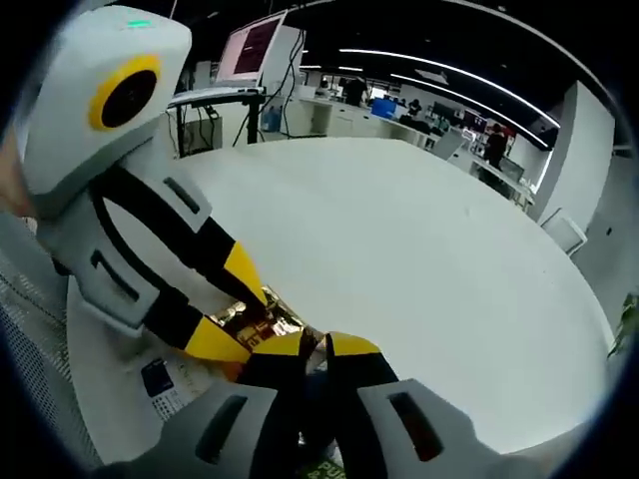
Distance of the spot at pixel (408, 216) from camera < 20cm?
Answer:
No.
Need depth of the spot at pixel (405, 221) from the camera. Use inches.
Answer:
~10.8in.
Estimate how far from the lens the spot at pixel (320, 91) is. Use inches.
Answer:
~129.2in.
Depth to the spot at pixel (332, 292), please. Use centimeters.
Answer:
~16.4cm.
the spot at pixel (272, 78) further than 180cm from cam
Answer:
Yes.
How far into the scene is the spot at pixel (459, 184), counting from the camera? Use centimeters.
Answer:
~53.7cm.
